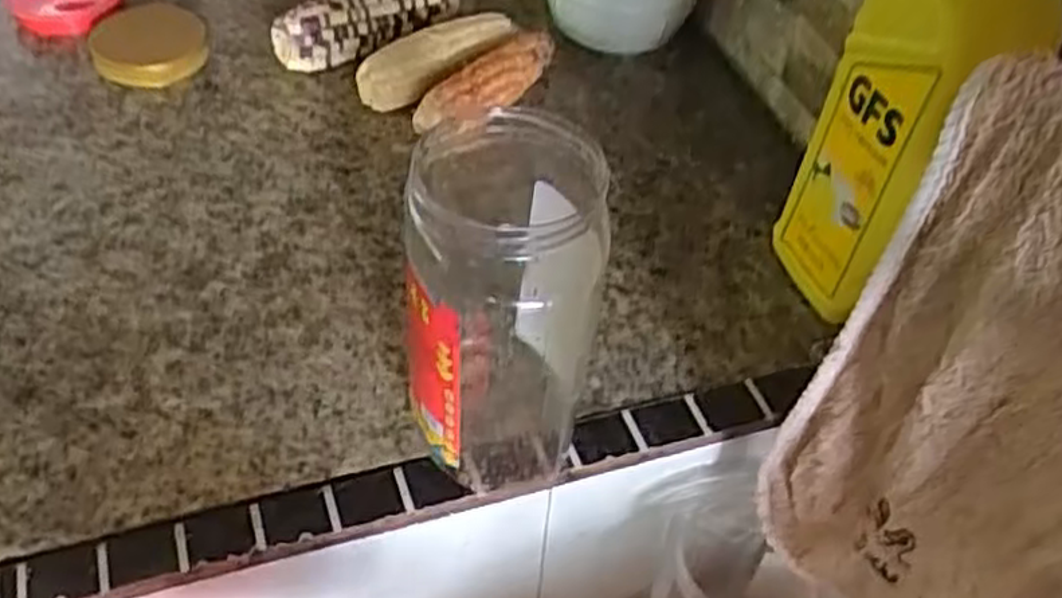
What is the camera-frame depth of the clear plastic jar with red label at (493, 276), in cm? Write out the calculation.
Edge pixels: (500, 108), (500, 489)
Real size across the line of sight ≈ 19.0 cm
Size in pixels = 489 − 108 = 381 px
Focal length ≈ 930 px
Depth = focal length × real size / size in pixels = 930 × 19.0 / 381 = 46.4 cm
